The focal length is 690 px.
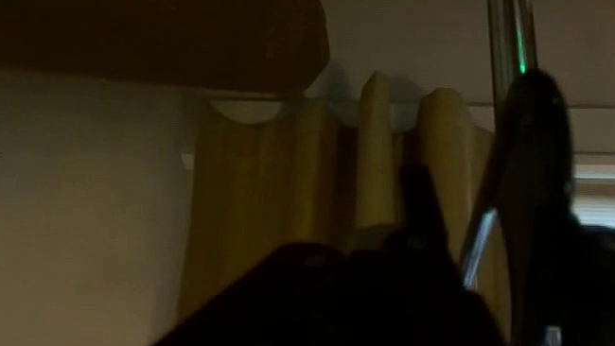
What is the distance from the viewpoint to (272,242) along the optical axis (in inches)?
46.71

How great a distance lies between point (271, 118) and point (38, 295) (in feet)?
1.750

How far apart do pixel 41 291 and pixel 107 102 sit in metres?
0.420

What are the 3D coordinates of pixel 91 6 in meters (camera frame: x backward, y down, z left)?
(-1.135, -0.272, 0.350)

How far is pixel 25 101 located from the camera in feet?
4.955

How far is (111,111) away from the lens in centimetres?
149.2

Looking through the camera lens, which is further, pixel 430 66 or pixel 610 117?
pixel 430 66

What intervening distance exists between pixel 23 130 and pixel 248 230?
0.584m

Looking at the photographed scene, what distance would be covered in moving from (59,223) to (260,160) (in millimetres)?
418

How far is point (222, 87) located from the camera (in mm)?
1215

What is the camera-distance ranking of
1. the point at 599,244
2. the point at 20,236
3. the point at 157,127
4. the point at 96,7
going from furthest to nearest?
the point at 157,127, the point at 20,236, the point at 96,7, the point at 599,244

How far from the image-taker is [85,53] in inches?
46.36

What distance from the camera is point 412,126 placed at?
130.6 cm

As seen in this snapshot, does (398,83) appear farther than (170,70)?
Yes

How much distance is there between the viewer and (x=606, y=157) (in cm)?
134.2

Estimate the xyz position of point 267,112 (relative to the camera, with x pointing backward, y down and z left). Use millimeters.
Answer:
(-1360, -119, 78)

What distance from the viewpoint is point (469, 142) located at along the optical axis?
1190mm

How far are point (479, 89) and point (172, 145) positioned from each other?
670 mm

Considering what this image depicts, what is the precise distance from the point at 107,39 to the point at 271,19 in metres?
0.273

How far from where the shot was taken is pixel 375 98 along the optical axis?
3.810 feet

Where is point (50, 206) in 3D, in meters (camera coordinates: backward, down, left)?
(-1.388, 0.064, 0.499)

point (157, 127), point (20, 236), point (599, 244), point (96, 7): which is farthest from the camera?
point (157, 127)
